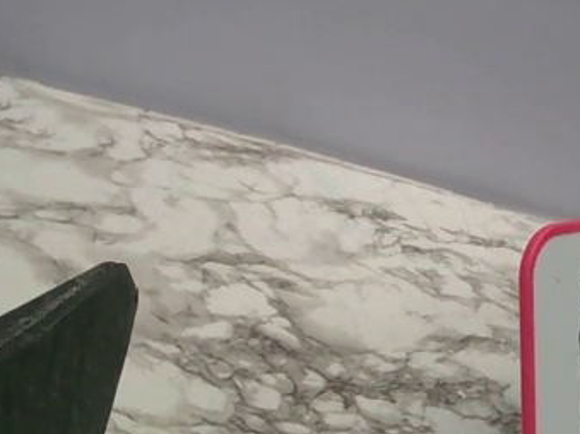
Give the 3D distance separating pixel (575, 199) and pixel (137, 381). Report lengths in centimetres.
roughly 59.4 centimetres
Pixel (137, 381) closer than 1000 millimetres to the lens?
Yes
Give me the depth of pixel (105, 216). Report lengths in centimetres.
I'd say 66.5 centimetres.
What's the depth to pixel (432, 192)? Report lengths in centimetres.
Approximately 85.7 centimetres.
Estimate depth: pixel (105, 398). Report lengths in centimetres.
It's about 13.7 centimetres away.
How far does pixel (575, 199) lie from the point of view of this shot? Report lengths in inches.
35.0 inches, roughly.
